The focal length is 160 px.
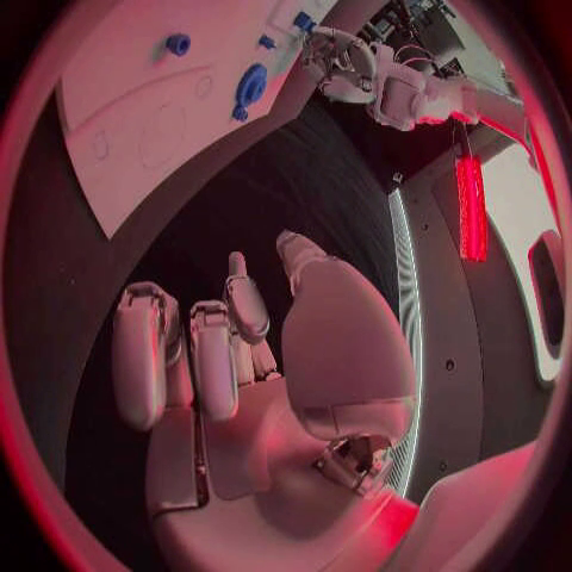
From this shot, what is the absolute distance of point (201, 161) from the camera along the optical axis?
0.231 metres

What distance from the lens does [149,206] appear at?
167 mm

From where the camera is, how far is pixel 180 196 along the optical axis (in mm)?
233

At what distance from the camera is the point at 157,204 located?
0.183 metres

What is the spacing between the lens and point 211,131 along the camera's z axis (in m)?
0.185

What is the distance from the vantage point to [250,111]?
237 millimetres

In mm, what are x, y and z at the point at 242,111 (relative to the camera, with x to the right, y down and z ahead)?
(-61, -218, 192)

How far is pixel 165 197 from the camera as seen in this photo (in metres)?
0.191

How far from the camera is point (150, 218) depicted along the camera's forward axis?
0.182m

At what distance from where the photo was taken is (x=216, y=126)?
0.611ft

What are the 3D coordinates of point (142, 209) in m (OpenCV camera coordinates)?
(-0.180, -0.079, 0.154)
